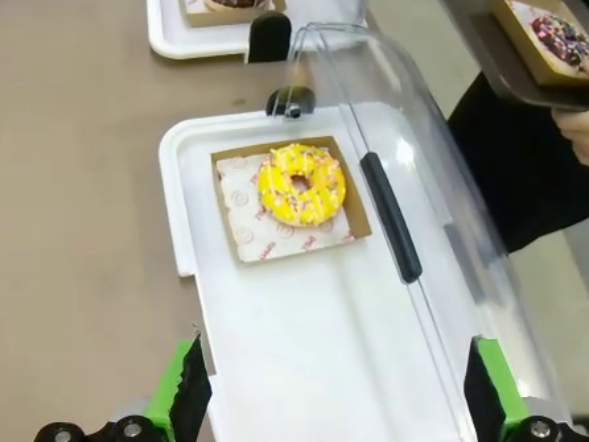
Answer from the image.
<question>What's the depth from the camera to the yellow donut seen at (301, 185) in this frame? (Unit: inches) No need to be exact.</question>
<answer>Roughly 20 inches from the viewpoint.</answer>
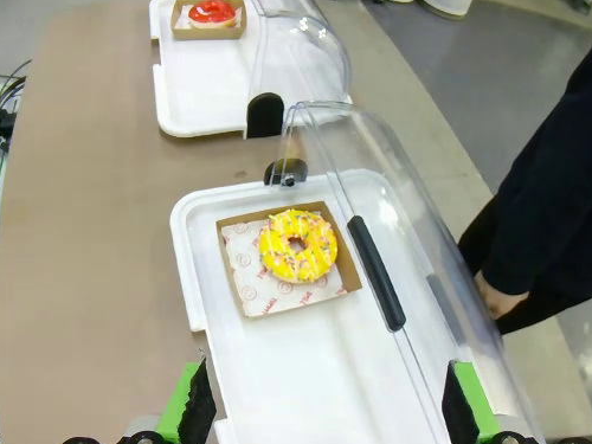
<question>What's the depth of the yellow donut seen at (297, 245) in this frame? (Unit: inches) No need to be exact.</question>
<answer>Roughly 20 inches from the viewpoint.</answer>
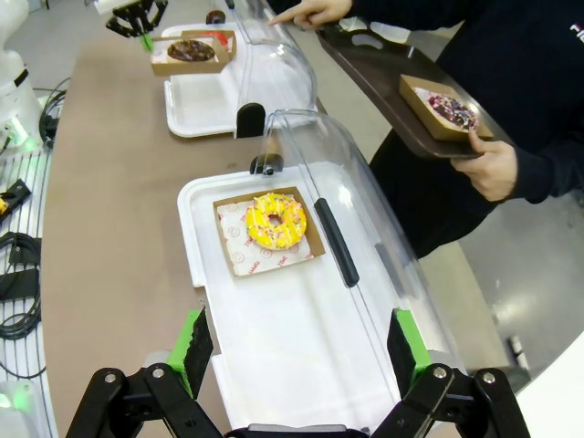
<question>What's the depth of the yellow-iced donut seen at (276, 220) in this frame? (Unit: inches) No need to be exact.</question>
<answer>Roughly 20 inches from the viewpoint.</answer>
